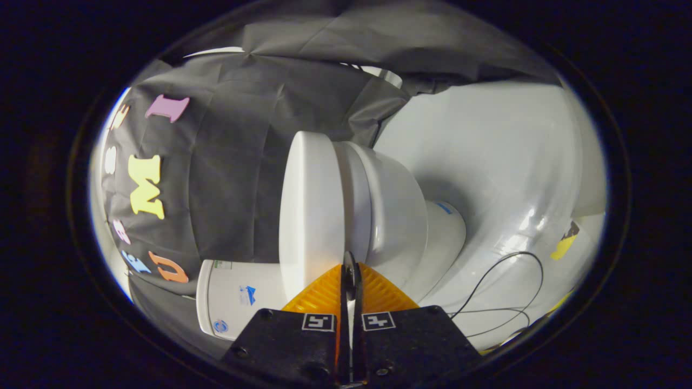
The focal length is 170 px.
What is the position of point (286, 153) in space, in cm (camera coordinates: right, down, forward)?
(-33.8, -26.7, 84.1)

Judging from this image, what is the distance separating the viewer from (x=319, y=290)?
99 millimetres

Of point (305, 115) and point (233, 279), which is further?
point (305, 115)

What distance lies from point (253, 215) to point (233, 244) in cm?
28.1

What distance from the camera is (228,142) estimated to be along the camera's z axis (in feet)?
2.20

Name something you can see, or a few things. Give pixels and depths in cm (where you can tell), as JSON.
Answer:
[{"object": "thin black cable", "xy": [541, 269]}, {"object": "seat", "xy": [351, 200]}, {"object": "white cistern", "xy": [238, 297], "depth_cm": 33.7}, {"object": "pedestal", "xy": [446, 232]}, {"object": "white floor", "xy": [486, 162]}, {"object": "toilet", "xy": [378, 216]}]

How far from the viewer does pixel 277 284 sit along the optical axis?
1.466 ft

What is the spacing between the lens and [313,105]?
0.75 meters

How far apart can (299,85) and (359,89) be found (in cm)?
33.7

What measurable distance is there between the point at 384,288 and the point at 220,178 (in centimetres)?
95.5

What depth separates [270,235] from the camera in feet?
3.23

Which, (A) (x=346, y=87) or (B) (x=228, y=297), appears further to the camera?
(A) (x=346, y=87)

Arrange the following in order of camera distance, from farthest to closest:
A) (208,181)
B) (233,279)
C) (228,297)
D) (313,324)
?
(208,181), (233,279), (228,297), (313,324)

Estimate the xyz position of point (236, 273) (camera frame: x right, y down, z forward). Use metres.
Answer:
(-0.381, 0.289, 0.430)

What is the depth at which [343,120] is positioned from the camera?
864 millimetres

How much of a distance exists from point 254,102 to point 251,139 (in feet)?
0.73

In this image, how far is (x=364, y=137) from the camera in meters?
0.93

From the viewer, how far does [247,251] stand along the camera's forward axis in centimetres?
93.1
